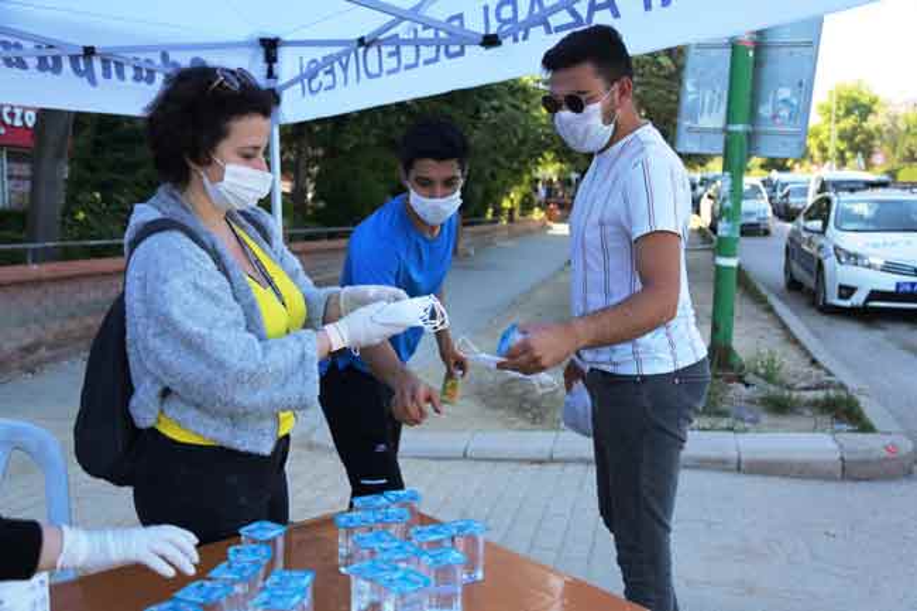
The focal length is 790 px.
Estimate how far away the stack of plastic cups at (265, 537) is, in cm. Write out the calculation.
Edge pixels: (272, 522), (273, 570)
Real span ≈ 10.7 cm
Span in pixels = sqrt((273 - 272)^2 + (570 - 522)^2) = 48 px
Distance from the camera = focal length * real span / span in pixels = 790 * 10.7 / 48 = 176.1 cm
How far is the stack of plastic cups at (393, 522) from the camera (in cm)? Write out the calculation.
Edge pixels: (376, 518), (410, 518)
Real span ≈ 8.1 cm
Span in pixels = 410 - 376 = 34 px
Distance from the camera = focal length * real span / span in pixels = 790 * 8.1 / 34 = 188.2 cm
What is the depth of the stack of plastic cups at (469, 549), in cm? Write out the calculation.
Edge pixels: (461, 519), (481, 581)
Real span ≈ 14.8 cm
Span in pixels = sqrt((481 - 461)^2 + (581 - 519)^2) = 65 px
Distance from the camera = focal length * real span / span in pixels = 790 * 14.8 / 65 = 179.9 cm
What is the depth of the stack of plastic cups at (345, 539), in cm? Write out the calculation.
Edge pixels: (346, 512), (345, 566)
Real span ≈ 12.9 cm
Span in pixels = sqrt((346 - 345)^2 + (566 - 512)^2) = 54 px
Distance from the camera = focal length * real span / span in pixels = 790 * 12.9 / 54 = 188.7 cm
